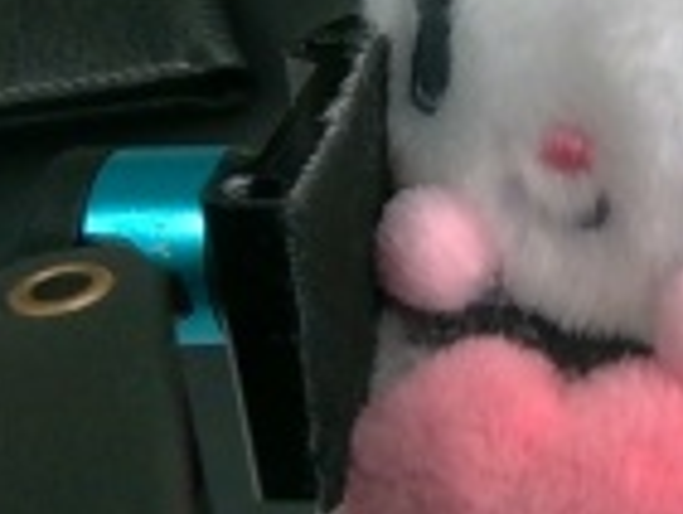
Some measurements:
- The plush toy located at [680, 167] to pixel [651, 395], how far in inches?
- Around 0.7 inches
- Kindly provide the distance between pixel [409, 385] and pixel [162, 307]. [inches]
- Around 0.9 inches
- From the camera's point of view, is pixel [409, 385] or pixel [239, 84] farther away?
- Pixel [239, 84]
- Report the depth value at pixel [162, 307]. [inches]
- Around 3.0 inches
- Can you measure pixel [651, 370] to pixel [239, 84] in inches?
- Around 6.1 inches
- what is distance of pixel [12, 400] to the camera
[inches]
- Around 2.7 inches
- What's the camera's distance to the plush toy located at [680, 167] in inches?
- Around 3.2 inches
